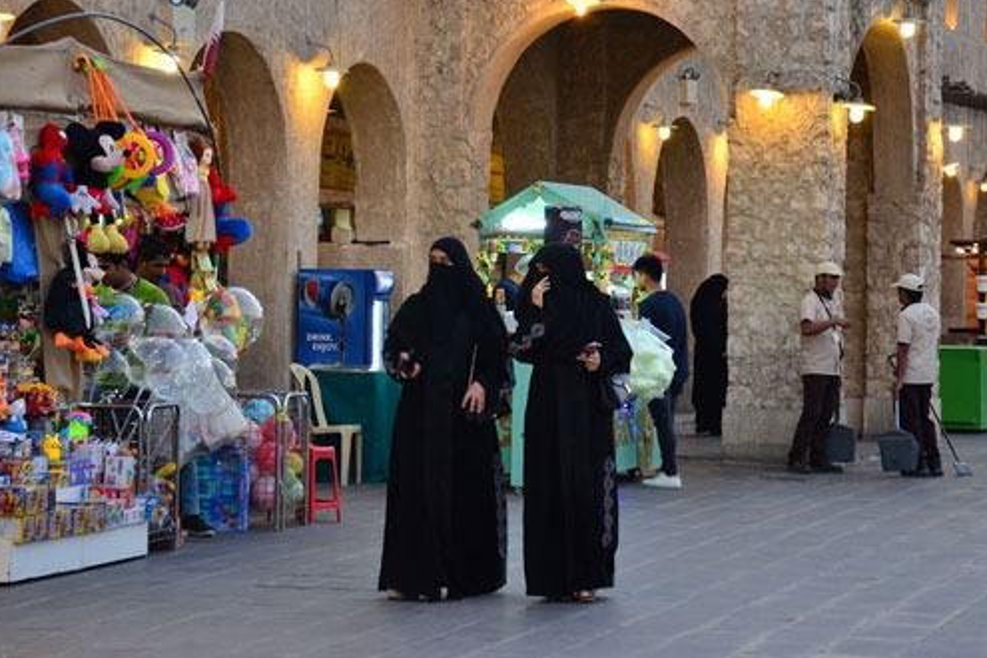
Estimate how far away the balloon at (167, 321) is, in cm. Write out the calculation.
Endpoints: (145, 330), (189, 330)
Actual span ≈ 25.1 cm
Span in the image = 189 − 145 = 44 px
Focal length ≈ 2270 px
Depth = focal length × actual span ÷ span in the image = 2270 × 25.1 ÷ 44 = 1294.9 cm
